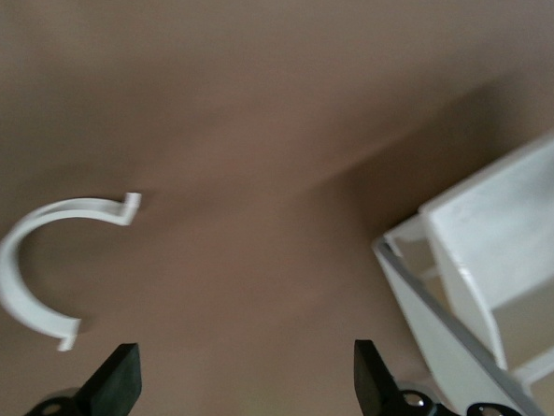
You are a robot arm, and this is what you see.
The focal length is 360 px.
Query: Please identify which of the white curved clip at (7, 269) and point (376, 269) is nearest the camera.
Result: the white curved clip at (7, 269)
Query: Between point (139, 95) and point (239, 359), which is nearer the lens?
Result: point (139, 95)
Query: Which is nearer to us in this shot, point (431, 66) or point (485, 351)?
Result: point (485, 351)
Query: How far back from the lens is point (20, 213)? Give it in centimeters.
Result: around 33.9 cm
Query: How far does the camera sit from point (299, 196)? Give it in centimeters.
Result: around 41.3 cm
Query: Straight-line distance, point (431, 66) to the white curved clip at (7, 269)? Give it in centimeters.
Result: around 48.1 cm
